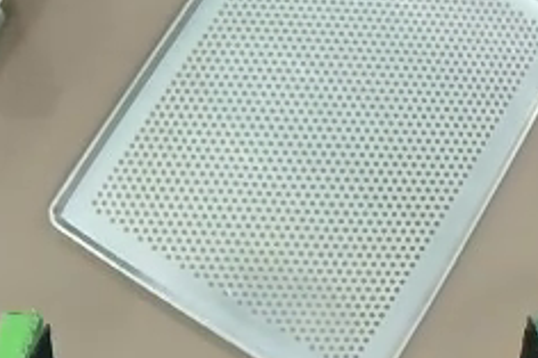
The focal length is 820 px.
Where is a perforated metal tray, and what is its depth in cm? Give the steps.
Pixel: (315, 121)
Edge pixels: (171, 27), (477, 222)
Size in pixels = sqrt((477 - 171)**2 + (222 - 27)**2) = 363 px
Actual size ~ 30.9 cm
Depth = focal length * actual size / size in pixels = 820 * 30.9 / 363 = 69.8 cm
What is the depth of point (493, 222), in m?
0.68
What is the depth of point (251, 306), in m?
0.66
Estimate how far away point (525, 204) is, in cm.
68.6
